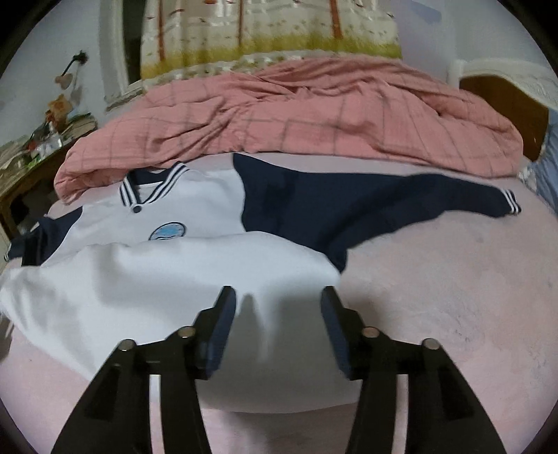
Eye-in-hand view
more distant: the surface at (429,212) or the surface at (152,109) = surface at (152,109)
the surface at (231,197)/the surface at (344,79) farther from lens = surface at (344,79)
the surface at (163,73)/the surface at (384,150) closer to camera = surface at (384,150)
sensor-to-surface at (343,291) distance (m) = 0.189
